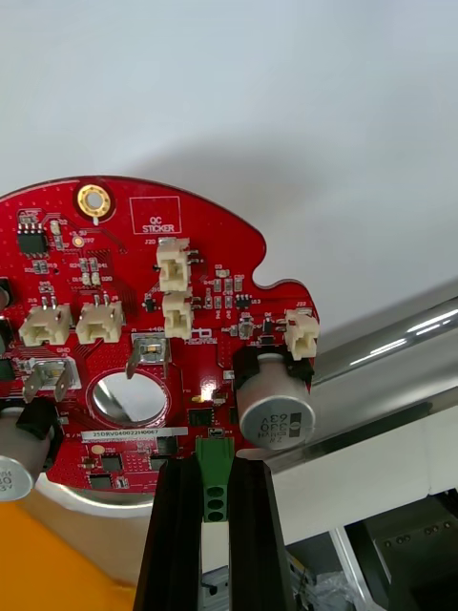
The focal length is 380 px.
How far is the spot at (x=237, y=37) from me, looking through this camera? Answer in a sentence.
The camera sees the spot at (x=237, y=37) at a depth of 101 mm.

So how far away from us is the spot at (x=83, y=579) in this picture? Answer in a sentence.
The spot at (x=83, y=579) has a depth from the camera of 225 mm.

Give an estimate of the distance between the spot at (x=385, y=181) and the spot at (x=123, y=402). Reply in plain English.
Straight-line distance, the spot at (x=385, y=181) to the spot at (x=123, y=402): 133 mm.

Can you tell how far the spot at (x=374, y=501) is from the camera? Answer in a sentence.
Looking through the camera, the spot at (x=374, y=501) is about 236 mm away.

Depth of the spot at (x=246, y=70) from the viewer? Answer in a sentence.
In this image, the depth of the spot at (x=246, y=70) is roughly 106 mm.

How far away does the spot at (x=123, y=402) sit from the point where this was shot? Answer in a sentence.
From the lens, the spot at (x=123, y=402) is about 160 mm away.

